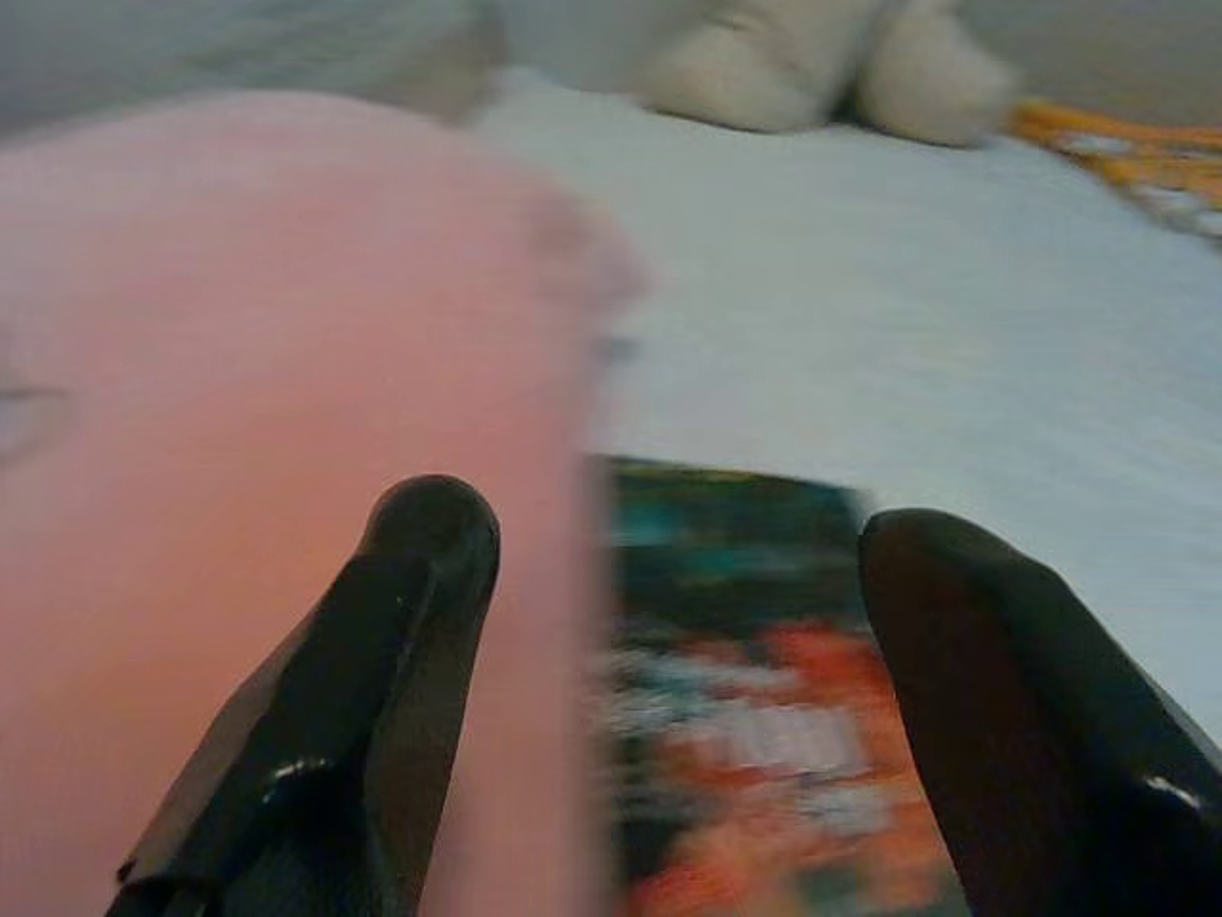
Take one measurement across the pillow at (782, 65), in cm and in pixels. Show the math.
True span ~ 25.6 cm
Edge pixels: (652, 65), (856, 65)
Span in pixels = 856 - 652 = 204 px
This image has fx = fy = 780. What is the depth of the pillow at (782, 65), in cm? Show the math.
Distance = focal length * true span / span in pixels = 780 * 25.6 / 204 = 97.9 cm
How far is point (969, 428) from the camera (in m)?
0.438
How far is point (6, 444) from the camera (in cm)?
14.5
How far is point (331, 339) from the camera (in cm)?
18.3
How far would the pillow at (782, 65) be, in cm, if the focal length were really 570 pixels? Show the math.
Distance = focal length * true span / span in pixels = 570 * 25.6 / 204 = 71.5 cm
